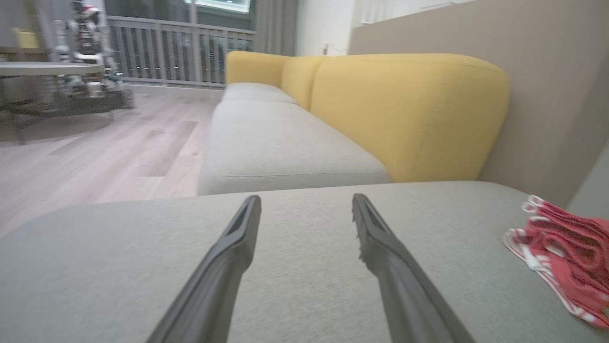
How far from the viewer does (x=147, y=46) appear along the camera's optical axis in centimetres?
329.9

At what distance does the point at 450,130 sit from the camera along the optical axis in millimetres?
664

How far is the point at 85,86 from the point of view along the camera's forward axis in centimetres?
223.5

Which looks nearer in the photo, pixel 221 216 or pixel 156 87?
pixel 221 216

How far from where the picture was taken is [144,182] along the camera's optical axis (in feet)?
3.765

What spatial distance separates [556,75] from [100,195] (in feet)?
5.512

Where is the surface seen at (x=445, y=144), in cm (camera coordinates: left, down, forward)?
(-41.9, -11.0, 68.4)

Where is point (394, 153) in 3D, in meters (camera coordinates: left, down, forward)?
(-0.296, -0.092, 0.765)

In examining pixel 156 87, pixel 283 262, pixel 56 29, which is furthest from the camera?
pixel 156 87

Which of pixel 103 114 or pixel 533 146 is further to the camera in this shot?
pixel 103 114

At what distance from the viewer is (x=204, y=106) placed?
9.716ft

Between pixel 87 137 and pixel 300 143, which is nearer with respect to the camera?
pixel 300 143

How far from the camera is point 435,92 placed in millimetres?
636

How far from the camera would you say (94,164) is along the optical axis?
126.5 centimetres

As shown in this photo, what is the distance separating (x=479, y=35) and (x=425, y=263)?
917 millimetres

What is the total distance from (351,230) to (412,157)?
18.88 inches

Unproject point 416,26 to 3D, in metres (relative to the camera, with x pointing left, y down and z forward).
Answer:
(-0.536, -0.742, 1.089)

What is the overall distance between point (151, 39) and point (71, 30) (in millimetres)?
1464

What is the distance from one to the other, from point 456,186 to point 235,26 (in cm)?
396.5

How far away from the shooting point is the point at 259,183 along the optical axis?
0.592m

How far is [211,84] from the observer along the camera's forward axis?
3.707 meters

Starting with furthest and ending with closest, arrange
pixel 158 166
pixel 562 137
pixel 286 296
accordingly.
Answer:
pixel 158 166, pixel 562 137, pixel 286 296

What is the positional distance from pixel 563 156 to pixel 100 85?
3.337m
